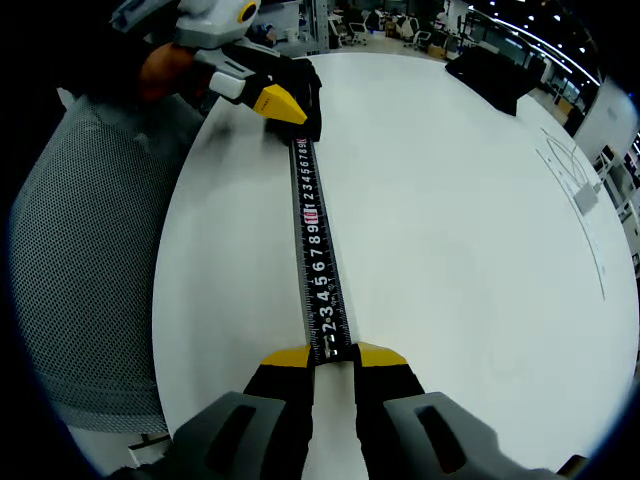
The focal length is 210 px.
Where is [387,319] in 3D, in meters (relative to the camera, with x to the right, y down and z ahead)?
(0.039, 0.049, 0.131)

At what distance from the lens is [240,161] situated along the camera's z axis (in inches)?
8.04

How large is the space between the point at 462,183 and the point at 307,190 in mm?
154

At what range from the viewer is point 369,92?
263 mm

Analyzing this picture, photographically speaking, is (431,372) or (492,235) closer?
(431,372)

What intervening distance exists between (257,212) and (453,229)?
0.548 feet

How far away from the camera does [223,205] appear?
0.587 ft

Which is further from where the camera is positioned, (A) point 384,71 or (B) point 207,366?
(A) point 384,71

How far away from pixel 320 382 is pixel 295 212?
0.410ft

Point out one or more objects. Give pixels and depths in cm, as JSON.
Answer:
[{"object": "numbered blade", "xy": [315, 240], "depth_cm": 14.5}, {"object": "case", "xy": [303, 85], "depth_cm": 15.6}]

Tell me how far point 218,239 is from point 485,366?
239mm

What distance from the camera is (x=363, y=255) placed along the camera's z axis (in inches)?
5.95

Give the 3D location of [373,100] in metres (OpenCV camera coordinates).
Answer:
(0.065, -0.211, 0.250)

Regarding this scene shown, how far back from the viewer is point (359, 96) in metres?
0.256

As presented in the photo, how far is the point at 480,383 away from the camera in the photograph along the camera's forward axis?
0.102 metres

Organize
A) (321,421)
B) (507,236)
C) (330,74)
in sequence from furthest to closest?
(330,74) > (507,236) > (321,421)

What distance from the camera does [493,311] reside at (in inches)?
4.90

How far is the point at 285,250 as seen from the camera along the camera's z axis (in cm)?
15.6
